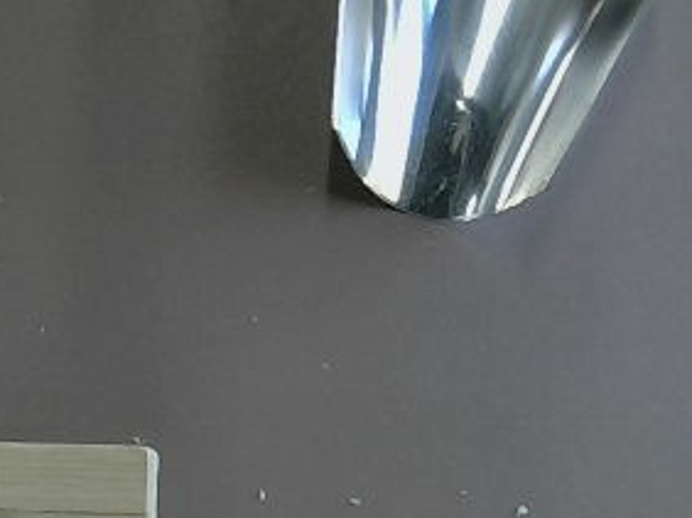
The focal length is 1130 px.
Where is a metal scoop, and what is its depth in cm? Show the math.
Position in the image: (504, 11)
Edge pixels: (336, 15), (630, 34)
Apparent size = √((630 - 336)² + (34 - 15)²) = 295 px
Physical size ≈ 8.6 cm
Distance = focal length · physical size / apparent size = 1130 · 8.6 / 295 = 32.9 cm
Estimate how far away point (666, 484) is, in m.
0.353
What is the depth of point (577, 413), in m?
0.355
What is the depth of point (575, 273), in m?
0.357
